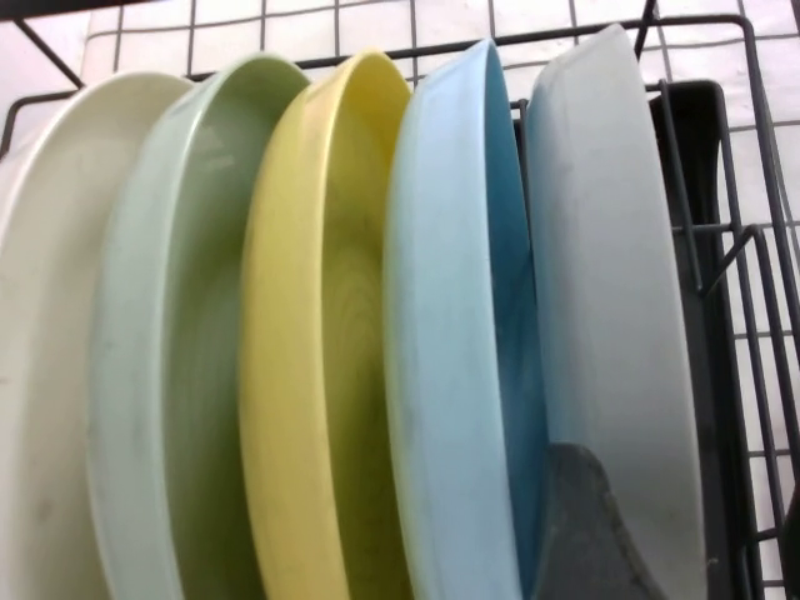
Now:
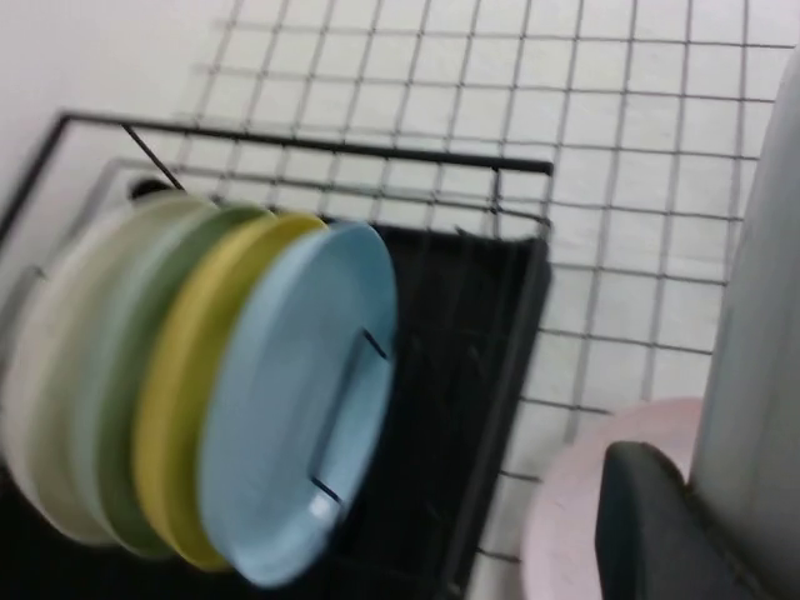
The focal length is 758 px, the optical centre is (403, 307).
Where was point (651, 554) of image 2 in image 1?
on the gripper
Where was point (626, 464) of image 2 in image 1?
on the gripper
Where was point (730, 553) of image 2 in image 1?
on the gripper
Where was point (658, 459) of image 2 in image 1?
on the gripper
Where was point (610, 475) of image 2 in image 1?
on the gripper
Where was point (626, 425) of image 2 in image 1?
out of view
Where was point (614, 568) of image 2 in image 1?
on the gripper
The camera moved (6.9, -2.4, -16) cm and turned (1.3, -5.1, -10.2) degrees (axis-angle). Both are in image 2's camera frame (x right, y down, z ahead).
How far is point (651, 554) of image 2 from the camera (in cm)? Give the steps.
Same point in image 1: it moves with the camera, so can't triangulate
Depth ≈ 8.1 cm
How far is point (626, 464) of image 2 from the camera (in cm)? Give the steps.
Same point in image 1: it moves with the camera, so can't triangulate
Depth ≈ 10.4 cm
